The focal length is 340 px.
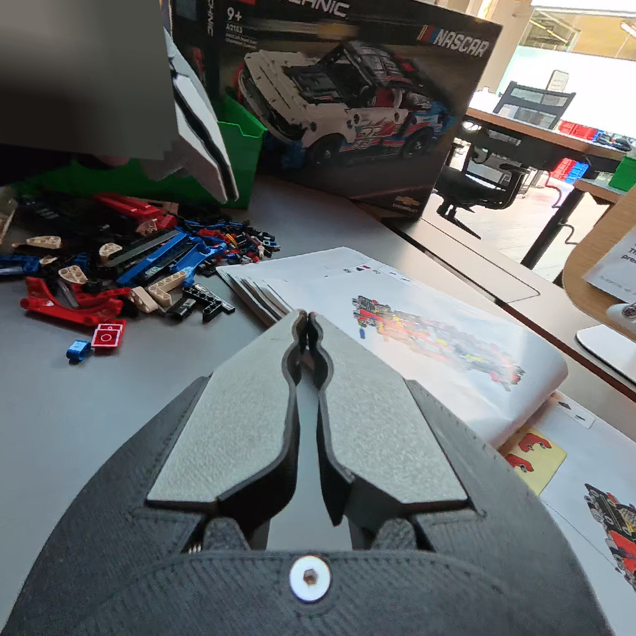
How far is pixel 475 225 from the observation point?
3.140m

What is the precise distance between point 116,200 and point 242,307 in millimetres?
208

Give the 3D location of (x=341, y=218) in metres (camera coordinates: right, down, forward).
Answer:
(0.037, -0.153, 0.551)

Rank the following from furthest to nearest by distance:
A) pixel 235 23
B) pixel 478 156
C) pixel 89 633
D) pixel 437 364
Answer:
pixel 478 156
pixel 235 23
pixel 437 364
pixel 89 633

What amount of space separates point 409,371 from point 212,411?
0.643 ft

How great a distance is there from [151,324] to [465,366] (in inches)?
9.95

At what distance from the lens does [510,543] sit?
2.19 inches

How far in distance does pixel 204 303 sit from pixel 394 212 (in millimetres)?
456

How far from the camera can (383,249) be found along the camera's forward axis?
0.488m

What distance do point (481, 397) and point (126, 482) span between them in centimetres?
23.7

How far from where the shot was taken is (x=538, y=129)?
149.1cm

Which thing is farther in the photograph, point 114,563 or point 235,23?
point 235,23

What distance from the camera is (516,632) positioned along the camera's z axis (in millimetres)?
42

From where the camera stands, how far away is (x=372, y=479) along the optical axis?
6.6cm

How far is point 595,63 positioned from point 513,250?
14.301 feet

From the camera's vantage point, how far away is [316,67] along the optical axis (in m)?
0.541

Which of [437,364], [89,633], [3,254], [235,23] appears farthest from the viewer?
[235,23]

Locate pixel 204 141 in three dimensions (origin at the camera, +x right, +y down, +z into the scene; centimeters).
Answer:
(-9.2, -14.1, 28.5)

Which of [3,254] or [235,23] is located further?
[235,23]

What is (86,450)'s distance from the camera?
17.3cm

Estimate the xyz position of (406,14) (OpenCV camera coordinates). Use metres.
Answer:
(0.119, -0.404, 0.497)

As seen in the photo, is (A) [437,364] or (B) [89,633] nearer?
(B) [89,633]

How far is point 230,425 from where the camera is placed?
7.8cm
